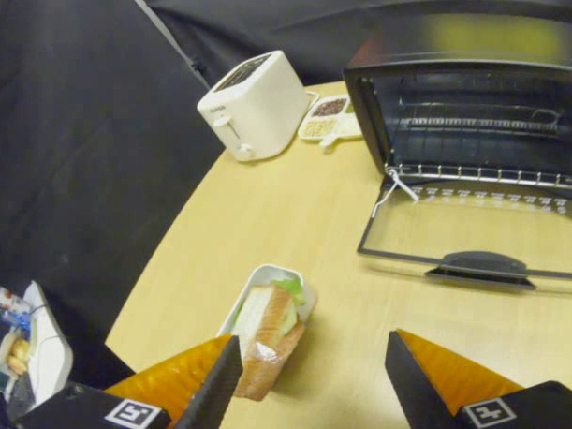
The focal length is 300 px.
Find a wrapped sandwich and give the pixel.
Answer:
(271,338)

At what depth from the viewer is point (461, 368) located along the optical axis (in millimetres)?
89

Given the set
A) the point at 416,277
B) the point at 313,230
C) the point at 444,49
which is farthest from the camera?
the point at 313,230

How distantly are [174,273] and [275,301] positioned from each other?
0.292 meters

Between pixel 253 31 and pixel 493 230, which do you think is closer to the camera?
pixel 493 230

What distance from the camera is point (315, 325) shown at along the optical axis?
1.002 ft

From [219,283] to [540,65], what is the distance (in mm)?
477

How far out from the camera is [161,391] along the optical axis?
0.085m

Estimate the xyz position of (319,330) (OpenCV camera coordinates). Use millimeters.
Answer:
(34, 141, 299)

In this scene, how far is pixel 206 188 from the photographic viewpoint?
0.592 m

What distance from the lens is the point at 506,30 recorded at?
21.7cm

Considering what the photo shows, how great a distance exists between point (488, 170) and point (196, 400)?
1.227 ft

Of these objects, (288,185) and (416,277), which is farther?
(288,185)

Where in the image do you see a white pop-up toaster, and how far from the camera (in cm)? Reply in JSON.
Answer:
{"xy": [254, 104], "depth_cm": 45.4}

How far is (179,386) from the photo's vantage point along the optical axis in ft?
0.295

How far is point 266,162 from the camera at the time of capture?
563 millimetres

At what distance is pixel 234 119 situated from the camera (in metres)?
0.473

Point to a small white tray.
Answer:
(267,276)

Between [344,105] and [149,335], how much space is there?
0.571 metres

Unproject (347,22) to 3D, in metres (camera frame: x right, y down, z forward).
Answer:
(0.132, -0.531, 0.567)

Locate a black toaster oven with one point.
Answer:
(500, 99)
